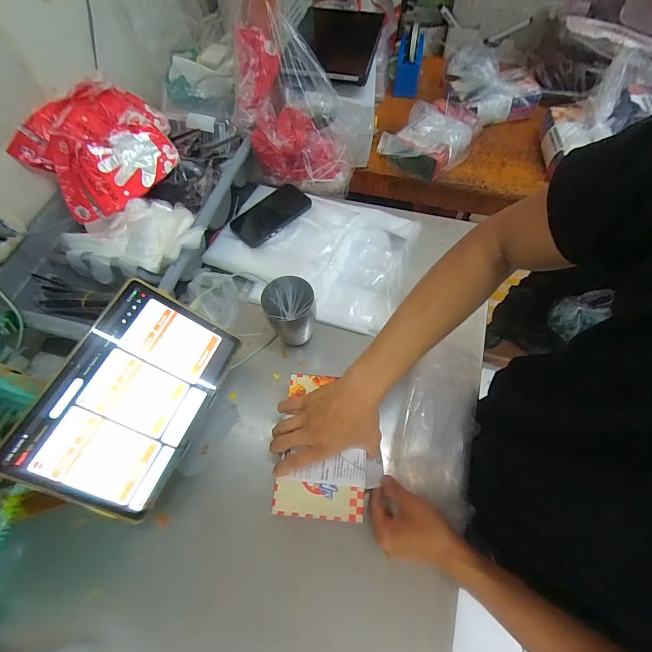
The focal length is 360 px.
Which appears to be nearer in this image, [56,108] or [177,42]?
[56,108]

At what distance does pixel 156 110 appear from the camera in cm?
74.7

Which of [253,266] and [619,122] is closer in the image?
[253,266]

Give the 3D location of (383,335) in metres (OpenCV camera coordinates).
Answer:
(0.066, 0.011, 0.406)

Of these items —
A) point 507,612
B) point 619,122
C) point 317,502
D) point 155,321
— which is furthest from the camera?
point 619,122

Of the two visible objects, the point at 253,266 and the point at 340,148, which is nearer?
the point at 253,266

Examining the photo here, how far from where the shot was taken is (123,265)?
0.584 meters

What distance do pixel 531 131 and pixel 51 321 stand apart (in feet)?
3.371

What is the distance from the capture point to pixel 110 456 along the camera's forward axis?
0.422 metres

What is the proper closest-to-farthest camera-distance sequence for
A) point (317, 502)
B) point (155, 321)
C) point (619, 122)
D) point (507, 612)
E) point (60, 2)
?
point (507, 612) → point (317, 502) → point (155, 321) → point (60, 2) → point (619, 122)

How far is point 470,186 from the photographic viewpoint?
2.489 feet

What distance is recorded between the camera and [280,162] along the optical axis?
2.268ft

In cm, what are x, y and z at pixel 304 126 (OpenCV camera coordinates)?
(-3.9, -37.1, 67.2)

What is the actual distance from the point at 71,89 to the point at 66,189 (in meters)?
0.205

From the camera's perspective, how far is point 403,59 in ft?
2.915

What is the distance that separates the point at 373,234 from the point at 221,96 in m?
0.427

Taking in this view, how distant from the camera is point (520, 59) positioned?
0.929 meters

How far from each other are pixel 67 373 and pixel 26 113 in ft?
1.604

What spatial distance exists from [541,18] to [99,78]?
1001mm

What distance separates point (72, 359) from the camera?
1.400 feet

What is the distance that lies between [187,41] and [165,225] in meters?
0.450

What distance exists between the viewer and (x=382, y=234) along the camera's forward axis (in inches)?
26.18

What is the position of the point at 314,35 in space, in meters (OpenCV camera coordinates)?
(-0.026, -0.667, 0.834)
